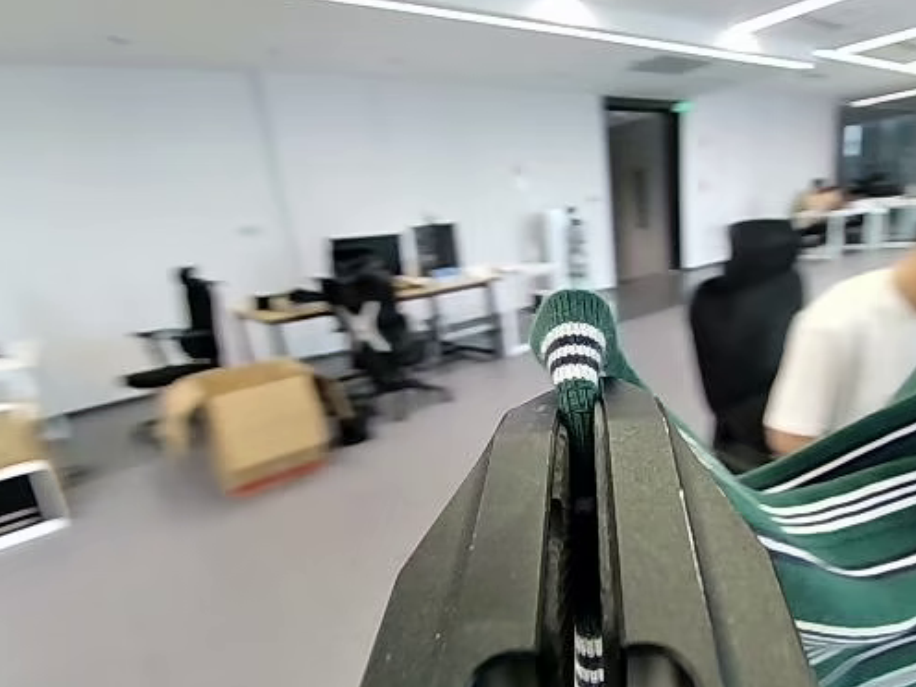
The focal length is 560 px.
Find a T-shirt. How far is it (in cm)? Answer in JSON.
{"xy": [859, 338], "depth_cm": 98.5}
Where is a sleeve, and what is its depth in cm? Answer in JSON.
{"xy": [802, 405], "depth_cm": 104.0}
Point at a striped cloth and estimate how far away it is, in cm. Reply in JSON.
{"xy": [879, 519], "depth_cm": 12.4}
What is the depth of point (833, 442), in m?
0.139
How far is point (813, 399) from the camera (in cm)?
102.9
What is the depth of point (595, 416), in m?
0.082
